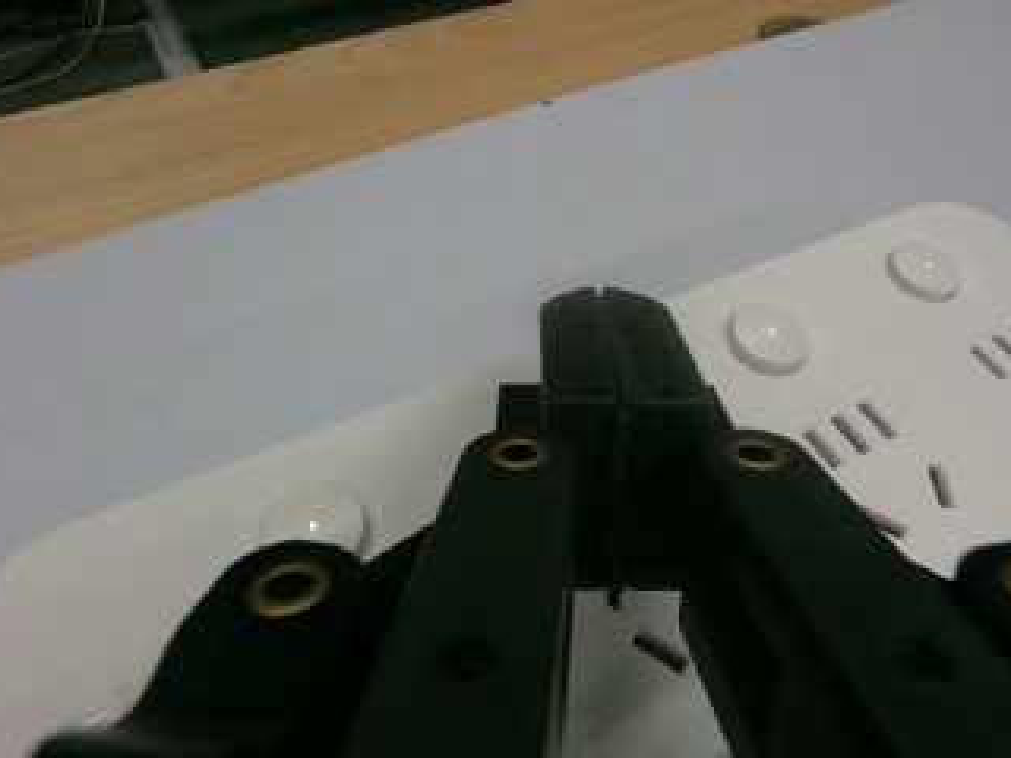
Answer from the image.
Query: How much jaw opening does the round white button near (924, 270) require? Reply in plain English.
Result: It measures about 1.6 cm.
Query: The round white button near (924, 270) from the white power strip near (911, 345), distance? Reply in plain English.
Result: That's roughly 2.1 cm.
